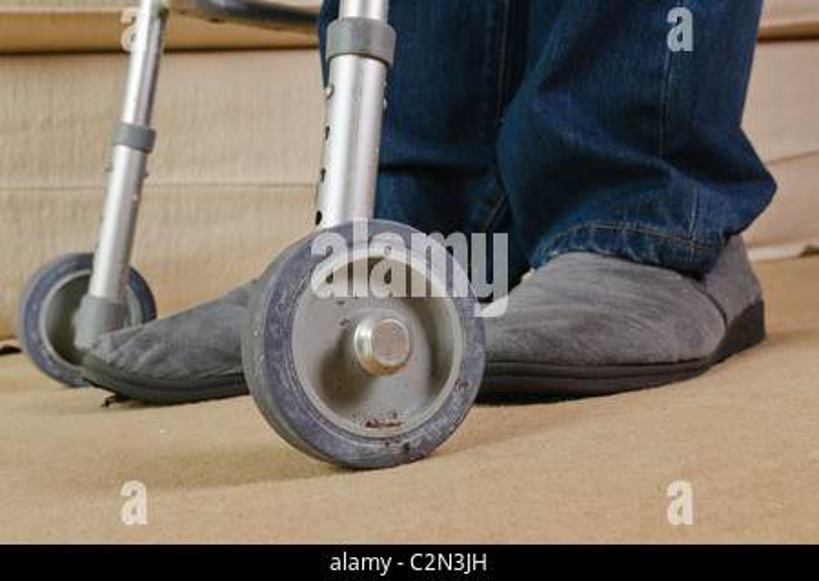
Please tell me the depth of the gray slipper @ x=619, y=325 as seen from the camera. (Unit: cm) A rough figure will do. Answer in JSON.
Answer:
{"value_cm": 95}
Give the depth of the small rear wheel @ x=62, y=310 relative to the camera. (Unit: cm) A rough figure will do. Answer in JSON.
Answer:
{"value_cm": 127}
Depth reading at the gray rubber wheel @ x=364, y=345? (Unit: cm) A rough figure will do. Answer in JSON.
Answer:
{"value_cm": 73}
